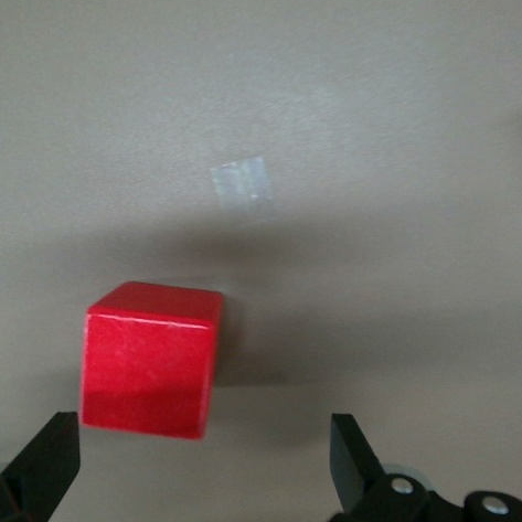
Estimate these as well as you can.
Relative to where the jaws point in the wrist view, the red block is 3.7 cm up.
Relative to the gripper, the red block is on the left.
The red block sits 15.3 cm from the camera.
